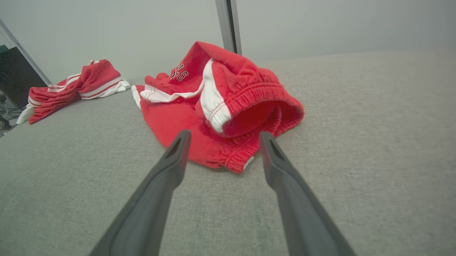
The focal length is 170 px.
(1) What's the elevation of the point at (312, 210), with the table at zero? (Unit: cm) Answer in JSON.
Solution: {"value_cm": 8.2}
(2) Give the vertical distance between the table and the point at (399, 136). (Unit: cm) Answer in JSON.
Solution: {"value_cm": 0.0}
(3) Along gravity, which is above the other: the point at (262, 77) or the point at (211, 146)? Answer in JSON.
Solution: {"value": "point at (262, 77)"}
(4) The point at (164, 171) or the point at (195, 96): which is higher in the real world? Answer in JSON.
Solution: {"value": "point at (164, 171)"}
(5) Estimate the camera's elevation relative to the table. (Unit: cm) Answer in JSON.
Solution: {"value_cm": 15.3}
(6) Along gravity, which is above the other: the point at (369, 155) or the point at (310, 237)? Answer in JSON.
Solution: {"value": "point at (310, 237)"}
